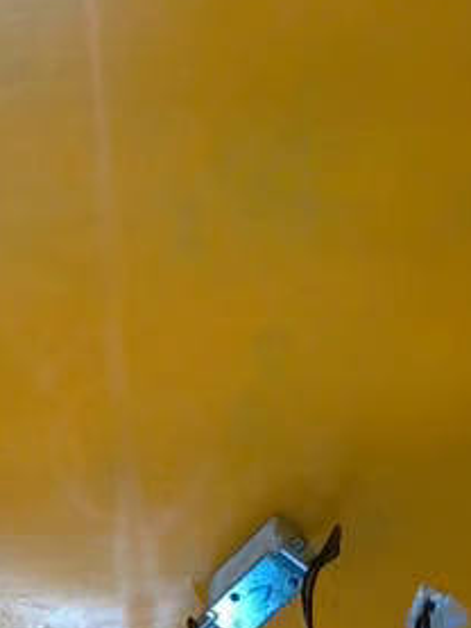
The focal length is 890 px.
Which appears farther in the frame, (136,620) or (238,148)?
(136,620)

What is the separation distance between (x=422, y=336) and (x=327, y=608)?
0.060 metres

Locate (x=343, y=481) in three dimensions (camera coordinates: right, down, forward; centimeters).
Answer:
(2.1, 3.2, 17.2)

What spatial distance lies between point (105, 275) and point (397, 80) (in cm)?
6.1

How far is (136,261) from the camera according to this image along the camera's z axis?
0.160m

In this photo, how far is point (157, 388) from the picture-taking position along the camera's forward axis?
0.549 ft

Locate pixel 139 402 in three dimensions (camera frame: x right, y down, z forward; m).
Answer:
(-0.018, 0.017, 0.168)

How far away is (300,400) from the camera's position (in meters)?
0.167

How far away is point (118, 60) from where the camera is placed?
0.150 metres

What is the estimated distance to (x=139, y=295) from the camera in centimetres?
16.2

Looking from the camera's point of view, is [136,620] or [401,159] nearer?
[401,159]

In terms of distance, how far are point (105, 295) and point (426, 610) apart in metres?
0.091

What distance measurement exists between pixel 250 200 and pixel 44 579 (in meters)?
0.087

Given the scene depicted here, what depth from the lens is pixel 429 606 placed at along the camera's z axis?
0.180 meters

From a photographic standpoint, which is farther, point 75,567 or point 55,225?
point 75,567

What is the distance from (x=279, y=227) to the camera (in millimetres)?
158

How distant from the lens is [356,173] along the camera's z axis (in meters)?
0.154

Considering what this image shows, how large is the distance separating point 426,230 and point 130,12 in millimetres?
63

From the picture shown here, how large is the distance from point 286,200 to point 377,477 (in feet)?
0.185

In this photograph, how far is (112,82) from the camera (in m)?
0.151

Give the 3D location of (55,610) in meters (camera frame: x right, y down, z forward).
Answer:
(-0.037, 0.060, 0.183)
